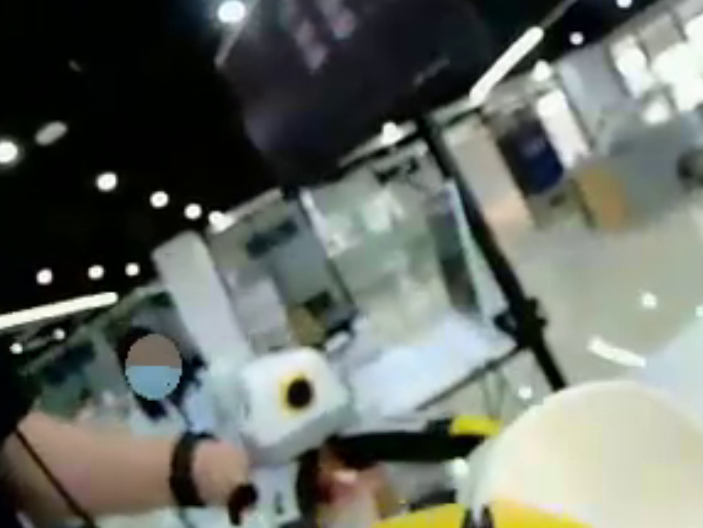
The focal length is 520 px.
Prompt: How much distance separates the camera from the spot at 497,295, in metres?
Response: That's 0.878 metres.

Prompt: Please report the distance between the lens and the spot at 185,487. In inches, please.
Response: Depth: 16.0 inches.

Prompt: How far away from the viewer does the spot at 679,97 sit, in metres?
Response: 4.303 metres or so.

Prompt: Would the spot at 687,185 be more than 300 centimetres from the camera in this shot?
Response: yes

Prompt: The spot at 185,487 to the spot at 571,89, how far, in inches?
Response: About 218.0 inches apart.

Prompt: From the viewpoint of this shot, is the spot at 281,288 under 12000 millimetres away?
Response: yes

